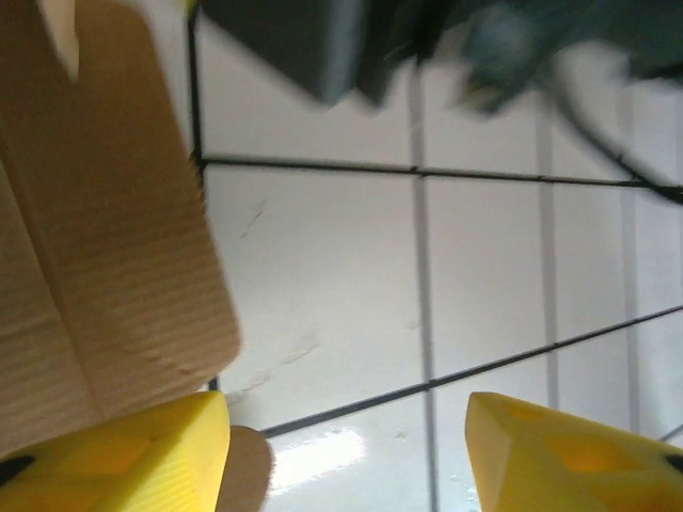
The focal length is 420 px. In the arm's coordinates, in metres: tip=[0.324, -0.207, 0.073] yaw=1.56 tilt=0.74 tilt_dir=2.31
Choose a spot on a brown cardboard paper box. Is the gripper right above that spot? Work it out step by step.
Brown cardboard paper box: at (117, 317)
Going straight down, the gripper lands at: (240, 357)
Gap right in the picture: about -0.039 m
Gap up in the picture: about 0.017 m
Picture right, in the arm's axes = (cos(yaw), sin(yaw)) = (cos(1.56), sin(1.56)) = (0.011, 1.000)
Picture up, in the arm's axes = (-sin(yaw), cos(yaw)) = (-1.000, 0.011)
Move = gap right * picture right + gap up * picture up = -0.039 * (0.011, 1.000) + 0.017 * (-1.000, 0.011) = (-0.017, -0.039) m
Goal = tip + move = (0.324, -0.207) + (-0.017, -0.039) = (0.307, -0.246) m
Length of the move = sqrt((-0.017)^2 + (-0.039)^2) = 0.043 m
Lined up (within 0.02 m)? 0.043 >= 0.02, so no
